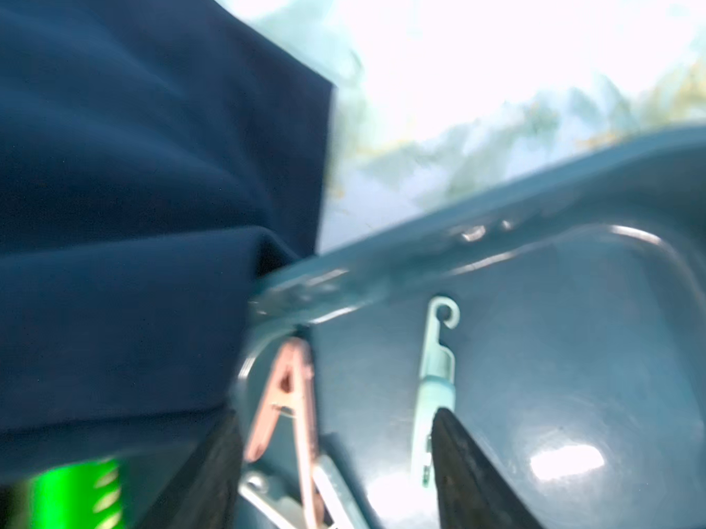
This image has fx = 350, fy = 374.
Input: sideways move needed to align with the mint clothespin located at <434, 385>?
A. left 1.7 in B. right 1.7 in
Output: B.
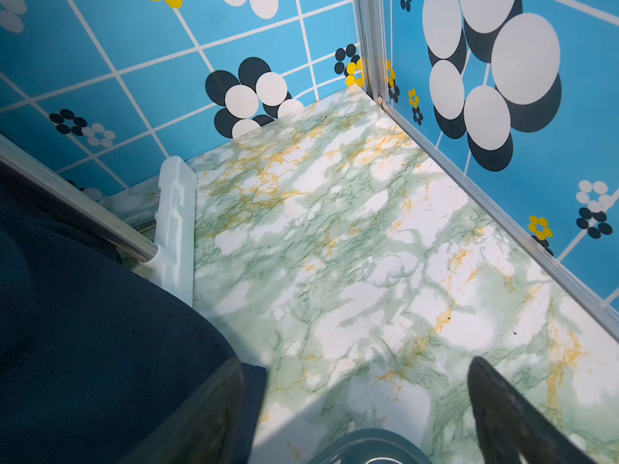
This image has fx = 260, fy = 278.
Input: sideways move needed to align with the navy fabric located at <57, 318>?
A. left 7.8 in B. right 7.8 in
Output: A.
